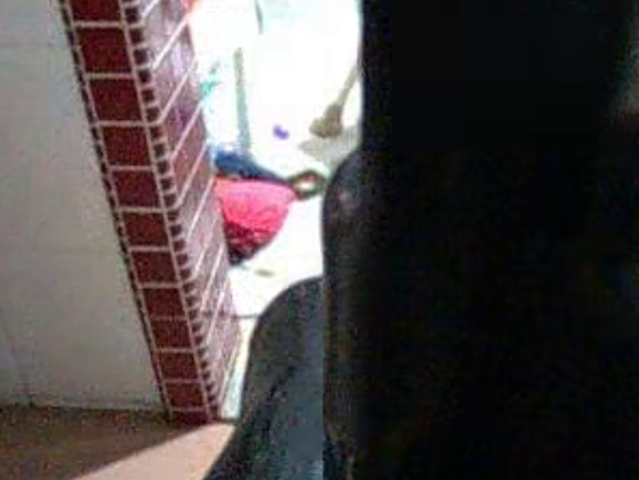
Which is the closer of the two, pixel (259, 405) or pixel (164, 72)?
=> Pixel (259, 405).
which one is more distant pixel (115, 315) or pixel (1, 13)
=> Pixel (115, 315).
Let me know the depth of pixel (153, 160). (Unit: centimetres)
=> 89.1 centimetres.
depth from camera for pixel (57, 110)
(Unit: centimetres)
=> 87.9 centimetres.
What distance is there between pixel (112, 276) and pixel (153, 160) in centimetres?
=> 17.1 centimetres.
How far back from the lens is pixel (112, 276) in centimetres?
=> 99.5 centimetres.
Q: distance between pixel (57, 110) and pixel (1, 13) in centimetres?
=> 9.8 centimetres.
